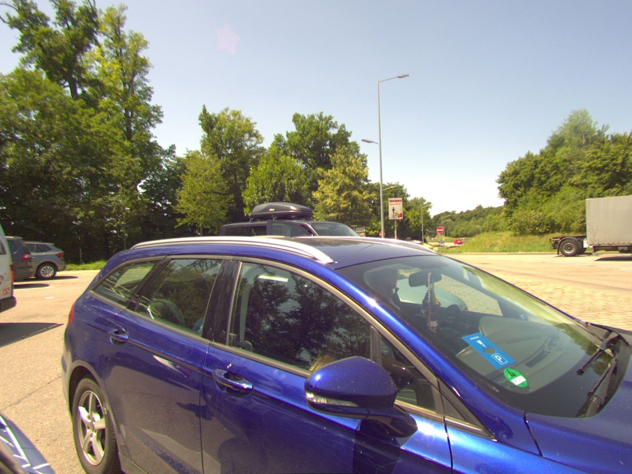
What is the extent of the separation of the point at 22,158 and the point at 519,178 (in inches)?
1837

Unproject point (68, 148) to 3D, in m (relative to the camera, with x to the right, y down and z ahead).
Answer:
(-17.49, -6.12, 28.20)

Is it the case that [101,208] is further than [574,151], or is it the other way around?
[574,151]

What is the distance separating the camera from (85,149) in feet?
88.3

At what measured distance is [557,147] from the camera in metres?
48.4

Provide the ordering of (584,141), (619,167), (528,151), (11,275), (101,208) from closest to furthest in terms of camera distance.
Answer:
(11,275), (101,208), (619,167), (584,141), (528,151)

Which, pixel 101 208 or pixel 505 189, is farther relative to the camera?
pixel 505 189

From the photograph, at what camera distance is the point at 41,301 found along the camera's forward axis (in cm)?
1024

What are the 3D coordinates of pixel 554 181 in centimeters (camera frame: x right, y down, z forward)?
(2683, -606, 4390)

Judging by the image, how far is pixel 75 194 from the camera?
87.0 feet

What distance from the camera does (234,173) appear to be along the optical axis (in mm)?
49688

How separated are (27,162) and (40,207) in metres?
2.68

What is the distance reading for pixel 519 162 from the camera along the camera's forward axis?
154 ft

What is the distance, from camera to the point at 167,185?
40.5 m

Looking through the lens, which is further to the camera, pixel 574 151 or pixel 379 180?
pixel 574 151

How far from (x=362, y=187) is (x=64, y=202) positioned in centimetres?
1865

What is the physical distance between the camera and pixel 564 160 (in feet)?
153

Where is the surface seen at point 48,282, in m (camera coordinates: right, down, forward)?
(-10.55, 1.74, 15.72)

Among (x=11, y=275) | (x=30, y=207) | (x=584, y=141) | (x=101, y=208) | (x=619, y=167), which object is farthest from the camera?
(x=584, y=141)

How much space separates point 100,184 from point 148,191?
15995mm

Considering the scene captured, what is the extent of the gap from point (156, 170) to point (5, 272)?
36.2m

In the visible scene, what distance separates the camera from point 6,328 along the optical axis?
7.02m

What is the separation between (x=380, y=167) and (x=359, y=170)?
3.28 metres
